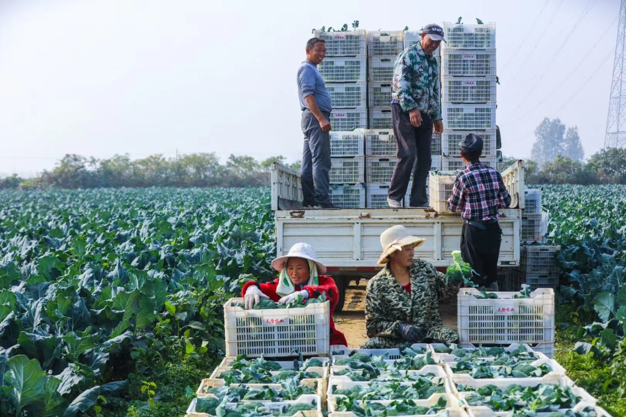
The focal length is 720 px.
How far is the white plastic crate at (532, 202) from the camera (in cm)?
1038.3
